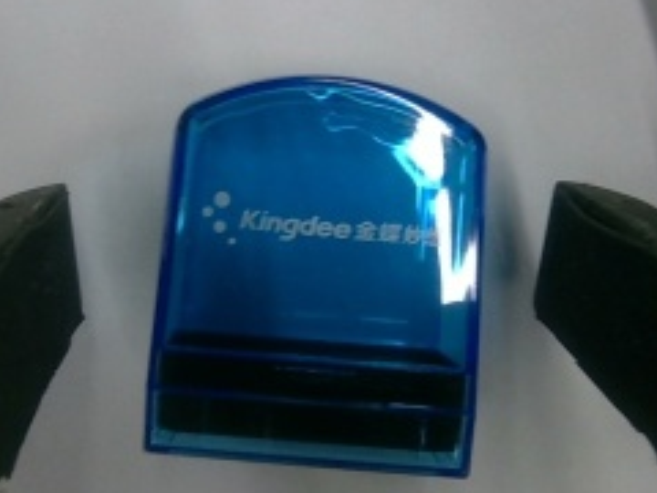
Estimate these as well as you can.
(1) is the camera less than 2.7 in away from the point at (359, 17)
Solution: No.
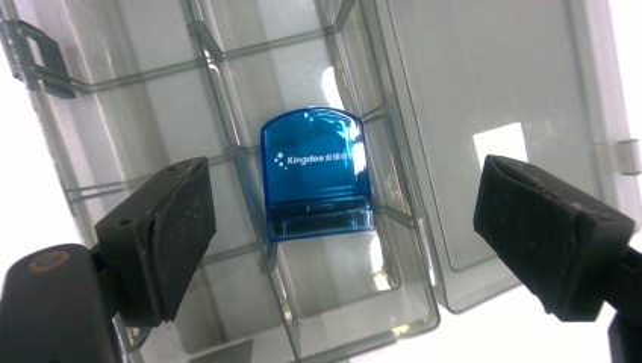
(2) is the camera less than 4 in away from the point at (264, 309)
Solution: No.
